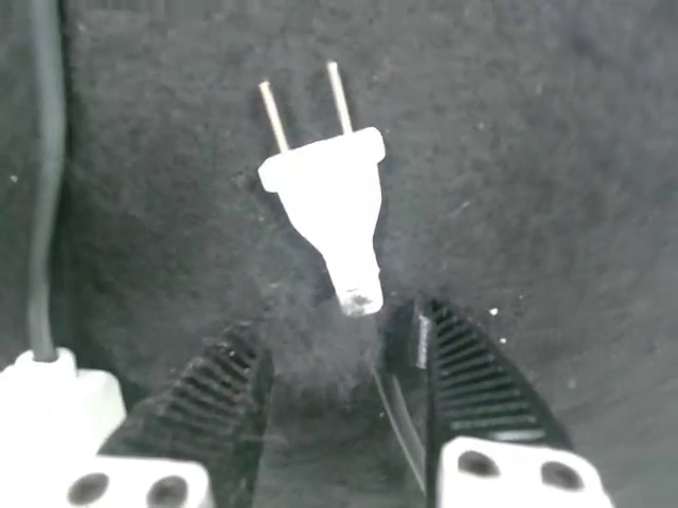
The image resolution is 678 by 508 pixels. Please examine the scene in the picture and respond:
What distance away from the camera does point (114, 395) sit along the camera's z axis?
0.394ft

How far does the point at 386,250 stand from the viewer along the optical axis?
0.353ft

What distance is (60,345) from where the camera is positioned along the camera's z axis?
0.116 m

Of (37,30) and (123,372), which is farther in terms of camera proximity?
(123,372)

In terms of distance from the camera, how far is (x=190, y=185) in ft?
0.327

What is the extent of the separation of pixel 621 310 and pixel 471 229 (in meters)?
0.045

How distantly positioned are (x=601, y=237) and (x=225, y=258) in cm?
8.4

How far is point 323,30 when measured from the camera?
8.8 cm

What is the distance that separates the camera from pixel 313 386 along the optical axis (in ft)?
0.408

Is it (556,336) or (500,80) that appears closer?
(500,80)

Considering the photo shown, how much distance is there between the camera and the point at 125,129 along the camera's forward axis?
9.4 cm

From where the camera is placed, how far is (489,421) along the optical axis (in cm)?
9.0

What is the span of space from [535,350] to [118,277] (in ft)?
0.335

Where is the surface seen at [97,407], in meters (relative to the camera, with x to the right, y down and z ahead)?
(-0.056, 0.039, 0.116)

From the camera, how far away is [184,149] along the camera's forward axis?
9.6 cm

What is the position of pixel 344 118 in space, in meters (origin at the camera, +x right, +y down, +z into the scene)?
(0.002, -0.026, 0.095)

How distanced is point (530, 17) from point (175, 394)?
9.5 centimetres

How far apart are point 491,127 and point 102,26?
0.075m

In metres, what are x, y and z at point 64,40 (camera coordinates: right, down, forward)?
(-0.049, -0.038, 0.088)

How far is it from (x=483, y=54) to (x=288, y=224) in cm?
5.1

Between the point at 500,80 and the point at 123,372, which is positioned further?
the point at 123,372
